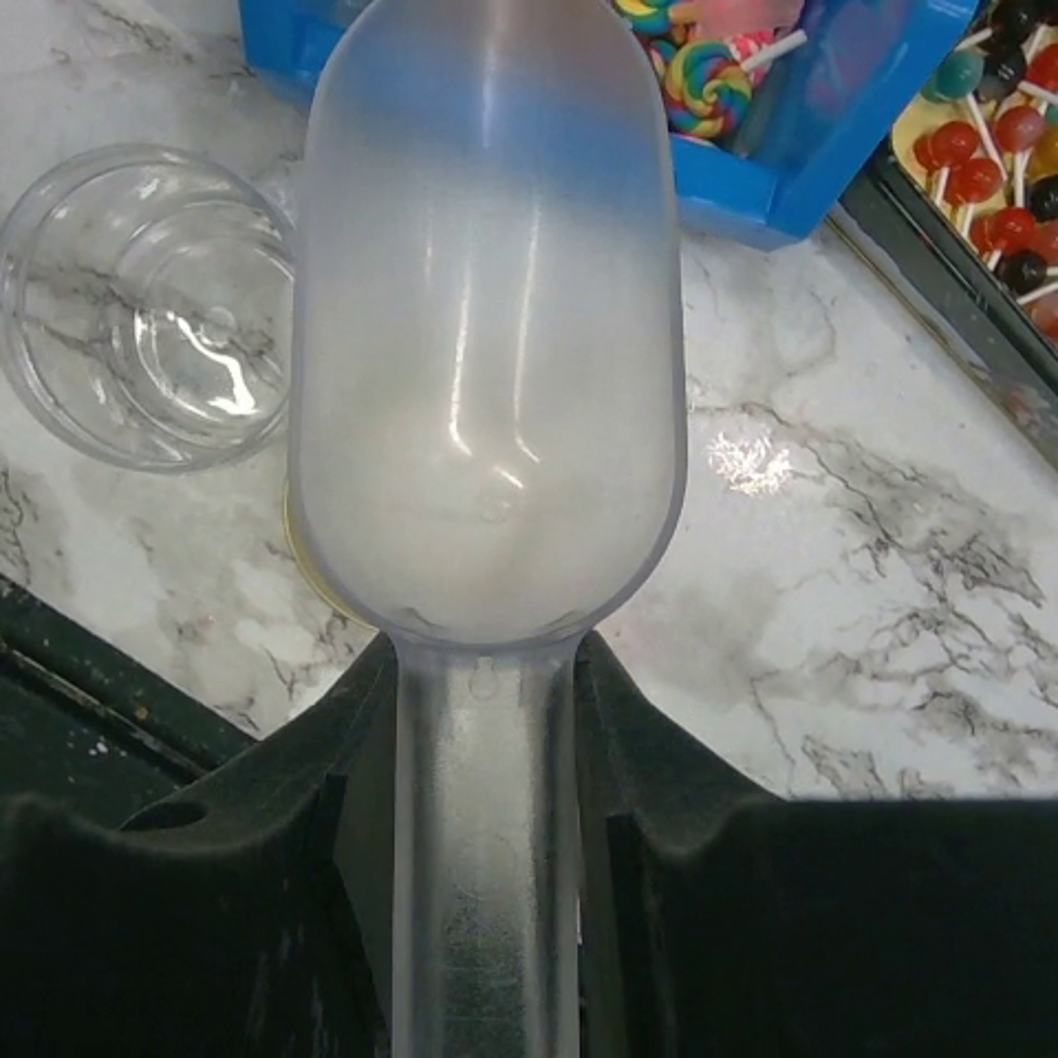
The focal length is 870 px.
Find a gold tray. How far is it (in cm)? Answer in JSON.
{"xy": [970, 322], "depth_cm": 26.2}
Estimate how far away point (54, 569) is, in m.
0.288
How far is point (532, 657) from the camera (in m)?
0.122
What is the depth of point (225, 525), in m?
0.289
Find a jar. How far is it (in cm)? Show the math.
Pixel: (144, 309)
Endpoints: (141, 144), (141, 470)
Size in the image = 470 - 144 = 326 px
Real size ~ 10.2 cm
Depth = focal length * real size / size in the image = 870 * 10.2 / 326 = 27.2 cm
